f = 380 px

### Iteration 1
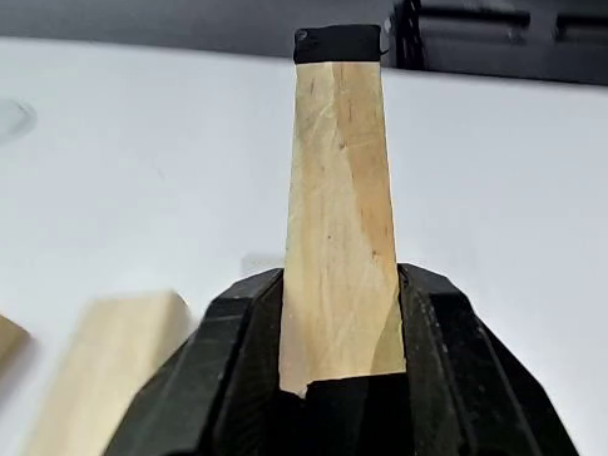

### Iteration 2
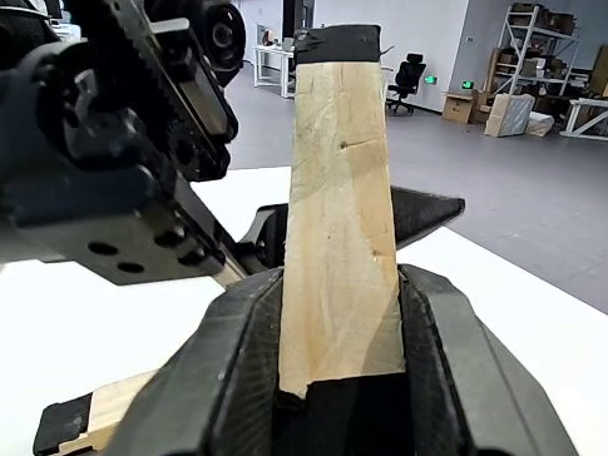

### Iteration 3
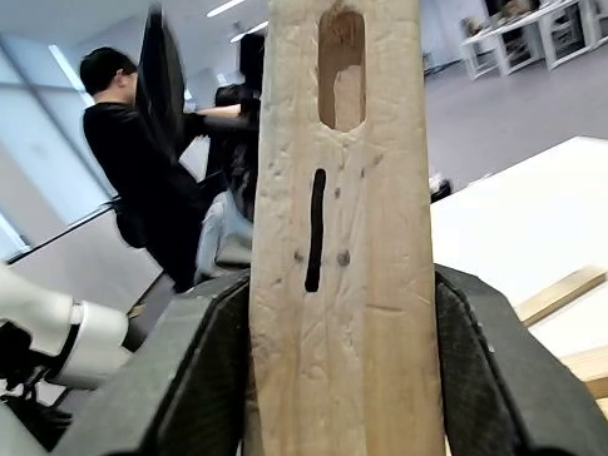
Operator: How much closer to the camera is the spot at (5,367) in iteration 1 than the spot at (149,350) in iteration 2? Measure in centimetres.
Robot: 16.5
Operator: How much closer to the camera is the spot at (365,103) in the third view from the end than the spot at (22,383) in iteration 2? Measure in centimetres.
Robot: 16.1
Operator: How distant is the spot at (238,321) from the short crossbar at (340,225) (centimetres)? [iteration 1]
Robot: 4.4
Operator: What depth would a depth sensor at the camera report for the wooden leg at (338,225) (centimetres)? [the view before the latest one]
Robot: 9.9
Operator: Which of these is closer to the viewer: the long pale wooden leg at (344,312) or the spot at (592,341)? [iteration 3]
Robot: long pale wooden leg at (344,312)
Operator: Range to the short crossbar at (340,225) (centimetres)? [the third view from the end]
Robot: 10.3
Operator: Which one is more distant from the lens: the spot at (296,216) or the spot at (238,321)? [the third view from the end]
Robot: spot at (296,216)
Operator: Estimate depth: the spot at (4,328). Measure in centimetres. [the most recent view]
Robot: 28.7
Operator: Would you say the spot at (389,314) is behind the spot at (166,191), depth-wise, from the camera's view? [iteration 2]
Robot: no
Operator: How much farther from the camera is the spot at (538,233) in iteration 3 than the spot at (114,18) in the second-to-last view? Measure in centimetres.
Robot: 41.9
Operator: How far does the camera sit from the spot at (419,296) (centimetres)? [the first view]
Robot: 7.2
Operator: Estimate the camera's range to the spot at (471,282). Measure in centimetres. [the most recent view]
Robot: 6.9
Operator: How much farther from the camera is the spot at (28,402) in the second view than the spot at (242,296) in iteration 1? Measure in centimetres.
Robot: 19.0
